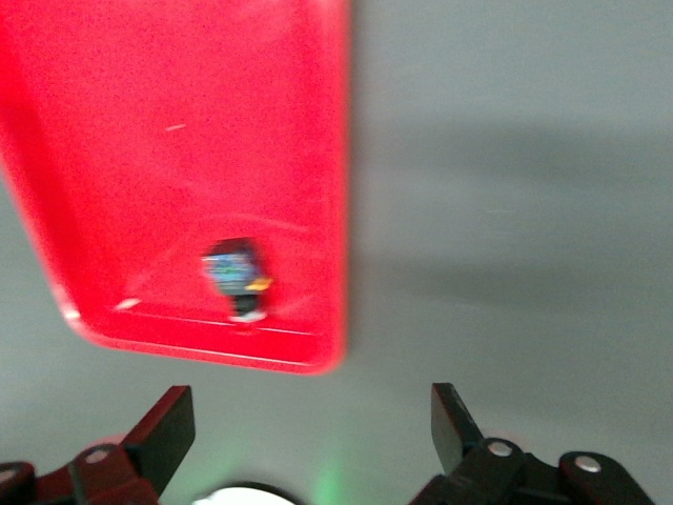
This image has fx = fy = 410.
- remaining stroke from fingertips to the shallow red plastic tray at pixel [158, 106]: 0.149 metres
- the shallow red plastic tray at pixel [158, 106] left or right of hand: left
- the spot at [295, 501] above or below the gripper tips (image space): below
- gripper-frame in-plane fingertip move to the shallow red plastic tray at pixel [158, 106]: left: 0.124 metres, up: 0.161 metres
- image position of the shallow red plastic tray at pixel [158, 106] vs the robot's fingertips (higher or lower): higher
